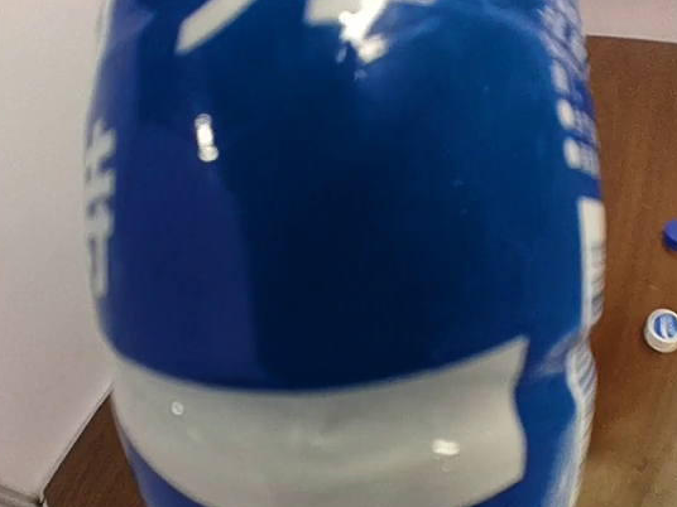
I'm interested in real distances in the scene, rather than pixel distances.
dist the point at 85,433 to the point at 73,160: 36.5 cm
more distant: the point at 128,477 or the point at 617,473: The point at 128,477
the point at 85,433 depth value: 48.4 cm
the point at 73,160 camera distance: 45.8 cm
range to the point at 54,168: 44.2 cm
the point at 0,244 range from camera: 40.8 cm
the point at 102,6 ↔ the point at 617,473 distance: 70.9 cm
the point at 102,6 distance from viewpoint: 42.5 cm
